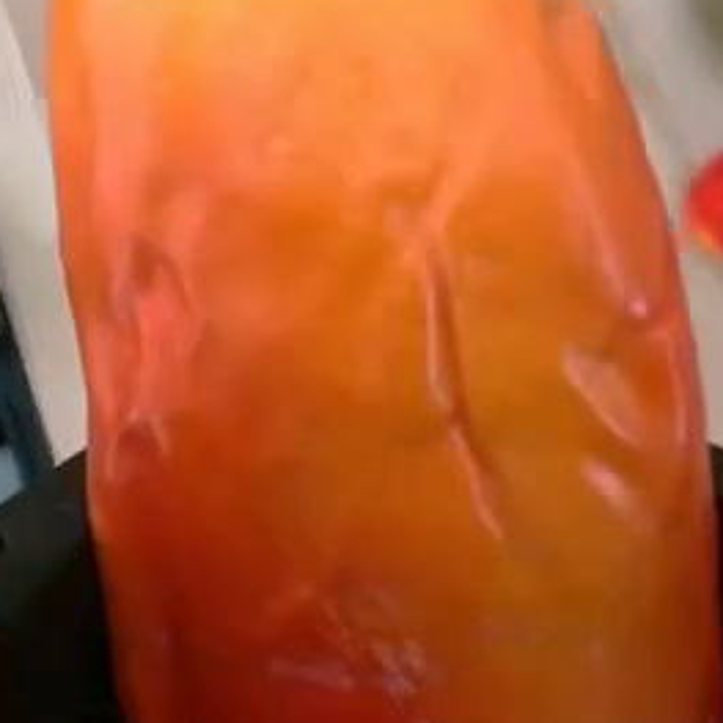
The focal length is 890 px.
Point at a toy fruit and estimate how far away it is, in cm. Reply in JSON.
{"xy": [377, 314], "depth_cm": 6.1}
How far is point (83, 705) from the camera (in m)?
0.07
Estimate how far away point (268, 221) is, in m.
0.06
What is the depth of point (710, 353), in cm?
23.0
